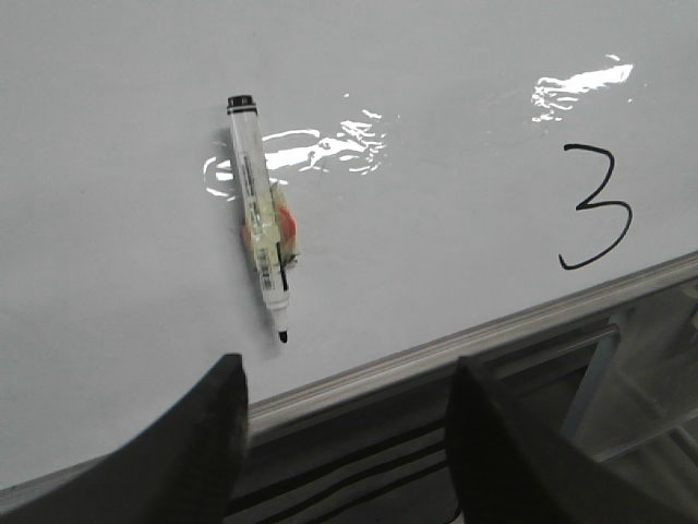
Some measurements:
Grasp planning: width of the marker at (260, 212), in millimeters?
17 millimeters
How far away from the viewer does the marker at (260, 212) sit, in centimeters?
28.1 centimeters
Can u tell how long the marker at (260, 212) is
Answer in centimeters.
13.4 centimeters
